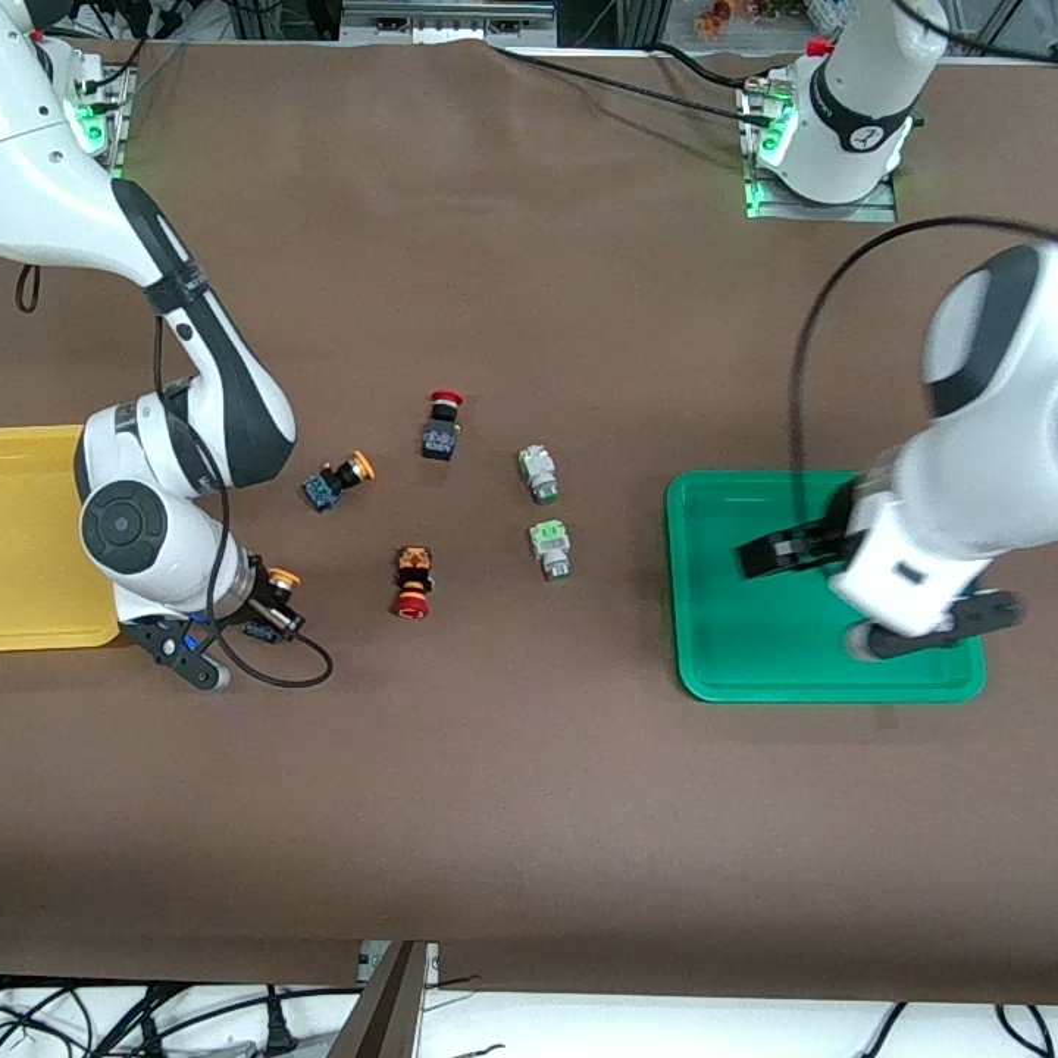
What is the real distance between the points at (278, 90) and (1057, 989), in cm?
138.8
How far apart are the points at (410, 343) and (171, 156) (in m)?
0.42
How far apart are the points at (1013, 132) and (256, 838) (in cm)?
132.1
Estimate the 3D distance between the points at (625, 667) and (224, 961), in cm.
51.6
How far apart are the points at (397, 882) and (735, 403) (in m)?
0.68
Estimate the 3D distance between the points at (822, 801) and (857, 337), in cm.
56.6
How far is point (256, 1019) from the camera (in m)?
0.95
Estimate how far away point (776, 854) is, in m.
1.00
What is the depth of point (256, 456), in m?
0.78
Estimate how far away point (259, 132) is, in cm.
128.5
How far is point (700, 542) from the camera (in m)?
1.10
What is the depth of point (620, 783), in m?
1.02
